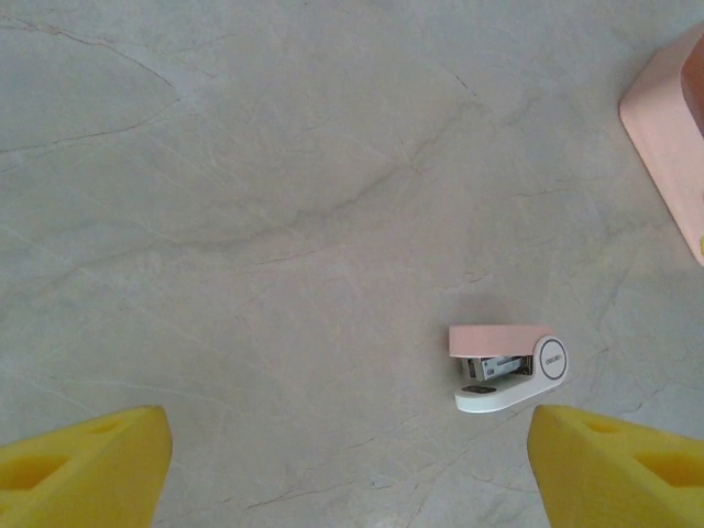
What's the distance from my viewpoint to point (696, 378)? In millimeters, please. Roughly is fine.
Roughly 343 mm.
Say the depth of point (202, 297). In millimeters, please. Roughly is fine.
It's about 170 mm away.
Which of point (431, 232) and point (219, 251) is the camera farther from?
I think point (431, 232).
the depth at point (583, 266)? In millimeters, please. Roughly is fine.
The camera is 287 mm from point (583, 266).
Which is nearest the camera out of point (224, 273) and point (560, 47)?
Point (224, 273) is nearer the lens.
